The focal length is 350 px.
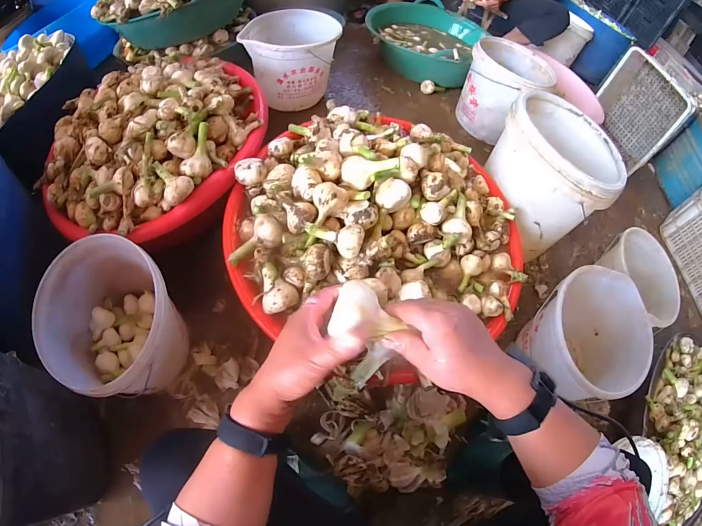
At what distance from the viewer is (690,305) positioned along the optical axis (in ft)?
3.278

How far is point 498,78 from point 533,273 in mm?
587

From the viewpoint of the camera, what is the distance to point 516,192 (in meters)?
0.700

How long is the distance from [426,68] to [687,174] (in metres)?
1.538

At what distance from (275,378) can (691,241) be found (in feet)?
5.683

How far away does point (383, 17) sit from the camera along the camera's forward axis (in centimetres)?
120.1

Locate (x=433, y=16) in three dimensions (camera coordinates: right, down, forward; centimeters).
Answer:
(36.7, -112.9, 126.8)

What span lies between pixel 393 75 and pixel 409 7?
1.469ft

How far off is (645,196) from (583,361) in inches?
46.21

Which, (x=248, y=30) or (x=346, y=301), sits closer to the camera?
(x=346, y=301)

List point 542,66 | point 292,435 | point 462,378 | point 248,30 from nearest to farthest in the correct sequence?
point 462,378 < point 292,435 < point 248,30 < point 542,66

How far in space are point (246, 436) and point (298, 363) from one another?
78 mm

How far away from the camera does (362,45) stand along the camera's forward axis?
1.313 meters

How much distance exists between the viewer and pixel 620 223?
1.104 metres

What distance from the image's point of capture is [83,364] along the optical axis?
51.9cm

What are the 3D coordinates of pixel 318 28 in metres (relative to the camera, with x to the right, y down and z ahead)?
(-0.104, -0.715, 0.884)

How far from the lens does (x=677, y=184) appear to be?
1222mm

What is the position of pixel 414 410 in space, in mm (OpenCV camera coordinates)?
(127, 299, 655)

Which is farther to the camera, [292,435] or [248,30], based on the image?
[248,30]

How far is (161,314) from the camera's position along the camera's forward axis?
0.467 metres

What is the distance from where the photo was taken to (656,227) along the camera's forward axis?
45.21 inches

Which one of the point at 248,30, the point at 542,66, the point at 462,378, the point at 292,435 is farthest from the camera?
the point at 542,66
